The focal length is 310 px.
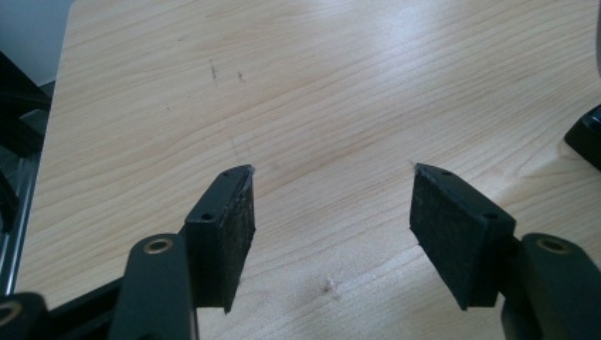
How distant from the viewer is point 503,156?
0.561ft

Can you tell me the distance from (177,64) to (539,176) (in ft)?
0.931

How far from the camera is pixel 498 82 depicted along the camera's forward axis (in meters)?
0.202

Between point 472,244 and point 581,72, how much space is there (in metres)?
0.201

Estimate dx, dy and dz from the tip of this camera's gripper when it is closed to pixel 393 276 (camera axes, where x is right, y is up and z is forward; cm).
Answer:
(3.4, -4.3, 3.2)

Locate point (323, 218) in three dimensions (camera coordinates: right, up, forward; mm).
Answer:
(12, -27, 169)

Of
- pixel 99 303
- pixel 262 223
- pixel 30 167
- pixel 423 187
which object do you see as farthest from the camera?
pixel 30 167

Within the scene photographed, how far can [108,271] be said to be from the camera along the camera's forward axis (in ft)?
0.566

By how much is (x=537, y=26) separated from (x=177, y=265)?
287mm

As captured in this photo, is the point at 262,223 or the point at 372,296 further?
the point at 262,223

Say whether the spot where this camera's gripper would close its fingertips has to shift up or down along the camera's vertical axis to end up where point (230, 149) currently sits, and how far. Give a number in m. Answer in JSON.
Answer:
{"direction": "up", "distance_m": 0.021}

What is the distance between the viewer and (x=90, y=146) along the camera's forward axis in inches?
9.29

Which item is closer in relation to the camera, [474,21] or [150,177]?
[150,177]

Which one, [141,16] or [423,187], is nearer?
[423,187]

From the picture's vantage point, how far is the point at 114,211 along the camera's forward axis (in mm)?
196

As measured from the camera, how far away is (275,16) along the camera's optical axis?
29.6cm

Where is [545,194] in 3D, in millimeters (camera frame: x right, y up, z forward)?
(124, -13, 155)

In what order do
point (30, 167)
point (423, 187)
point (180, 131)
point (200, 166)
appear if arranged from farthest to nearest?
point (30, 167)
point (180, 131)
point (200, 166)
point (423, 187)

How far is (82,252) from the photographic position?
0.182 meters

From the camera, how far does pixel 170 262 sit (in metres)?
0.062

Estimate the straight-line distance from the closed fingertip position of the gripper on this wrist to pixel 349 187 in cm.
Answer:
6.6

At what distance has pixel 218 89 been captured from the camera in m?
0.248

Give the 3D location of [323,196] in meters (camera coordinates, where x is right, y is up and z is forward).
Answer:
(0.013, -0.015, 0.177)

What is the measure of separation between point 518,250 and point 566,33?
233mm

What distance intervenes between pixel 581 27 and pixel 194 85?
11.47 inches

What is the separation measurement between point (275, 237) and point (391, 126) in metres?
0.100

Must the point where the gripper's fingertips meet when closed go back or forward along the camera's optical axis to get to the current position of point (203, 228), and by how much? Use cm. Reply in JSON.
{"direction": "back", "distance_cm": 4.4}
